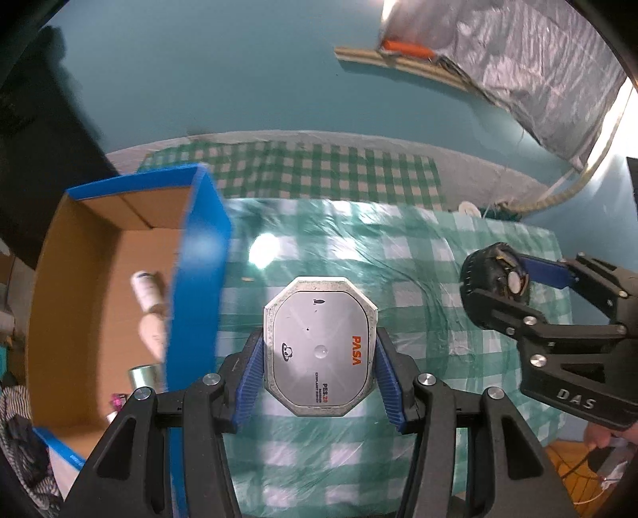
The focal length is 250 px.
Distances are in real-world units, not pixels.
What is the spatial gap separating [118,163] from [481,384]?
1398mm

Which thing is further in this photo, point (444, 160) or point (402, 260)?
point (444, 160)

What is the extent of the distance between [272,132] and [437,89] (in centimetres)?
54.8

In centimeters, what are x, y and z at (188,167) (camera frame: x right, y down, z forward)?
(-11.0, -8.6, 17.5)

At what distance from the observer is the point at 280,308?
0.352 ft

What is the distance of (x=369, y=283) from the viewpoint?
26.4 centimetres

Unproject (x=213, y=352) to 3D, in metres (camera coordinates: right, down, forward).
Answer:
(-0.103, 0.083, 0.216)

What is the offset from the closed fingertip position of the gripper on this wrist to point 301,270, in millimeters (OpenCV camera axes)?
(-17, -32, 135)

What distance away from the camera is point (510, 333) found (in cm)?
9.8

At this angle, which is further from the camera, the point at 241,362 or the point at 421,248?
the point at 421,248

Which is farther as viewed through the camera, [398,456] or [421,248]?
[421,248]

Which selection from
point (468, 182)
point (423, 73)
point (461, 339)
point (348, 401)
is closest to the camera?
point (348, 401)

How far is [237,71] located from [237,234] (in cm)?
57.6

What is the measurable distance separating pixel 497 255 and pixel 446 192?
1.01 metres

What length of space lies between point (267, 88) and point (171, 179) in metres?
0.58

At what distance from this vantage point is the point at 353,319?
0.350 ft

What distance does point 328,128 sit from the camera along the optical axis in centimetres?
71.4

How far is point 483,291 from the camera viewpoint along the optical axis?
12.3cm

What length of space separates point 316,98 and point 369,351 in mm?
733

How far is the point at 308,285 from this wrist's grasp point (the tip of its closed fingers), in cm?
3.5

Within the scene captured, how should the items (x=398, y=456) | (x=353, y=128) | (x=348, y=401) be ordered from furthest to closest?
1. (x=353, y=128)
2. (x=398, y=456)
3. (x=348, y=401)

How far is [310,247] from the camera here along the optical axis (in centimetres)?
27.5

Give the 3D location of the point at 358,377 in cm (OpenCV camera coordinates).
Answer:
(1.9, 4.9, 10.2)

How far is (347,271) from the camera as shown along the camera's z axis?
10.53 inches

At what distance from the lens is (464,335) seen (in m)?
0.25

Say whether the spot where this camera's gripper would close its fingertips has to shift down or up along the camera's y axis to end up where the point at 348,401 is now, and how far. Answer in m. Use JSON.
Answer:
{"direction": "down", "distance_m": 0.026}

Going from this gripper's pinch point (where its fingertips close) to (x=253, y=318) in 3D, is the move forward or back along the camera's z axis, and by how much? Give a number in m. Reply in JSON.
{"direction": "forward", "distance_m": 0.114}
